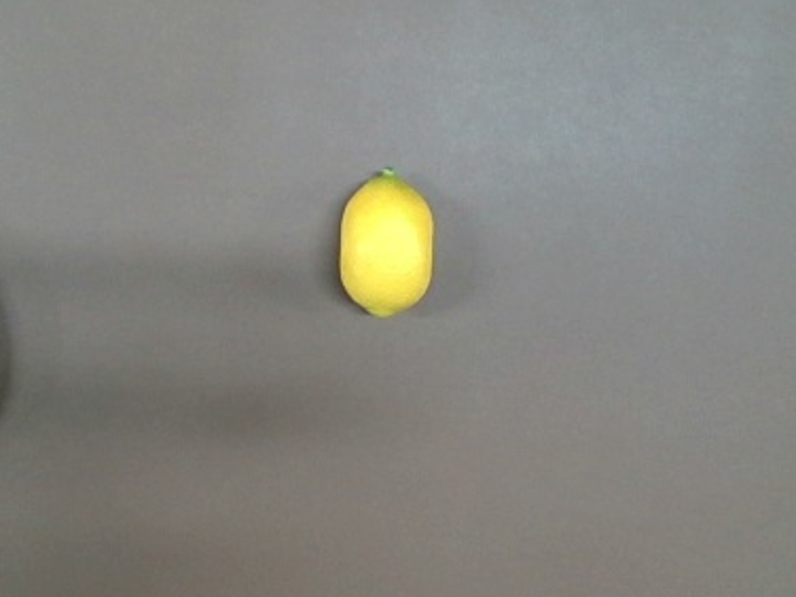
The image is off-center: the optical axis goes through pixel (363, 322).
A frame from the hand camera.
camera frame is x right, y down, z forward. where is the lemon, in millimetres?
Answer:
[15, -61, 483]
